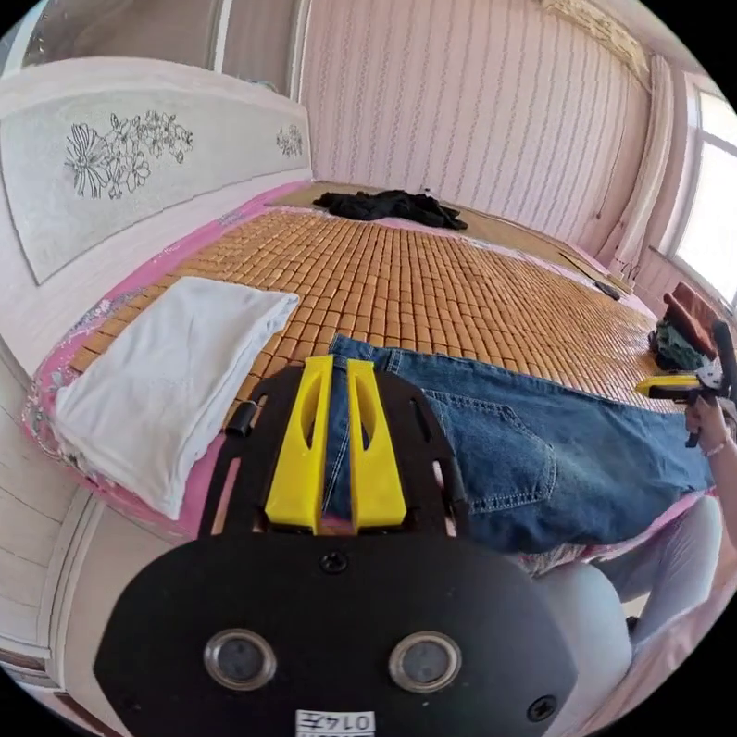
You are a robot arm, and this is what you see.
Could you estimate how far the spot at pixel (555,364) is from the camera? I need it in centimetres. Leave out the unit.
49.7
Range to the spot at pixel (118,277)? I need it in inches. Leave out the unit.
17.3
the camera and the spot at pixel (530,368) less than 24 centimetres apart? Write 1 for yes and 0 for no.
0
